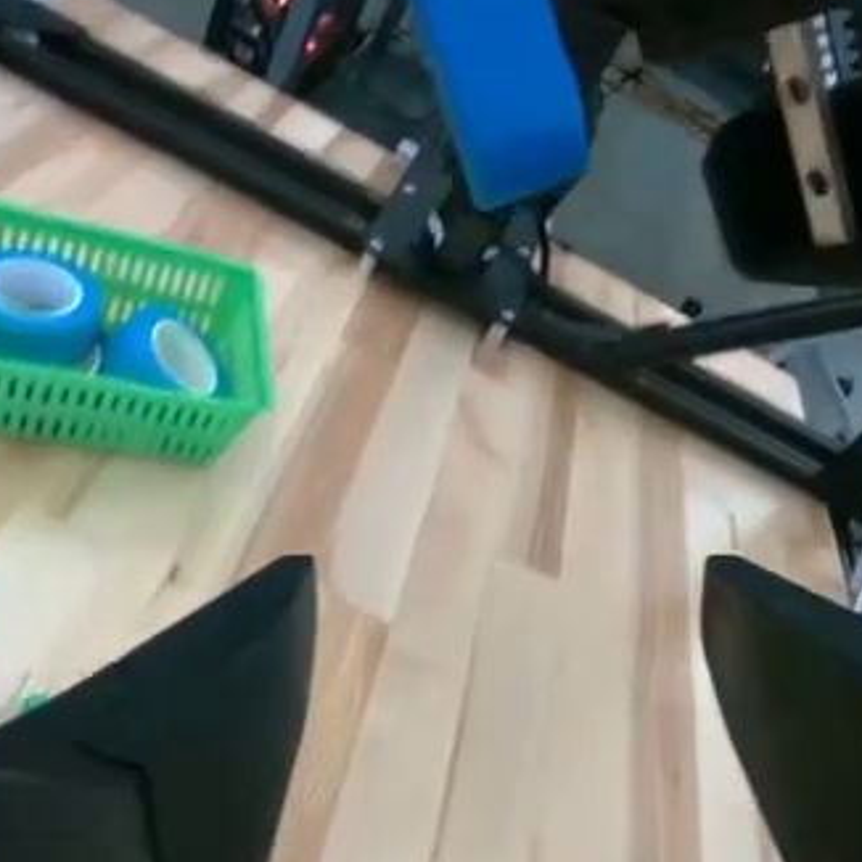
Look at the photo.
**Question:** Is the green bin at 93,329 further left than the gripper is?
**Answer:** yes

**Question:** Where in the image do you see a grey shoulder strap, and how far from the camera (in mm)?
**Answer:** I don't see any grey shoulder strap in this image.

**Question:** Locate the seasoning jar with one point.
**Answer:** No seasoning jar in view, so I can't say.

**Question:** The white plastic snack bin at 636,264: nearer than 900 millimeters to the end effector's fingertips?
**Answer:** I don't see the white plastic snack bin anywhere in the frame.

